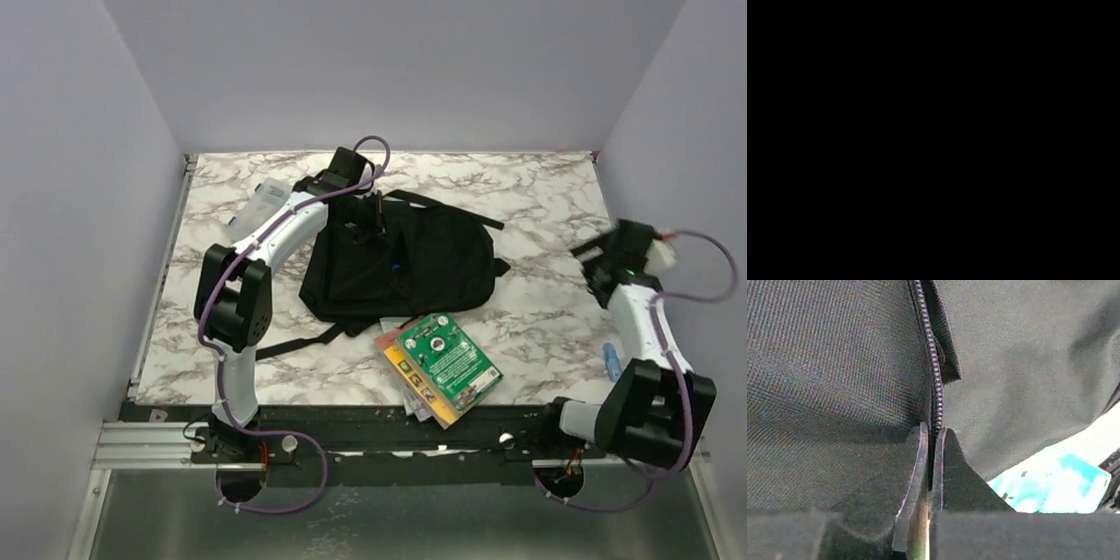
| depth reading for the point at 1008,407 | 0.28 meters |
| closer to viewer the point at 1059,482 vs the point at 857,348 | the point at 857,348 |
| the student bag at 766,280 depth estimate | 0.14 meters |
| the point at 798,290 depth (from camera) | 0.15 meters |
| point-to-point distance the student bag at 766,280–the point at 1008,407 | 0.18 meters |
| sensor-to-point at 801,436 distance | 0.17 meters |
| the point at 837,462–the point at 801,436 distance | 0.02 meters |
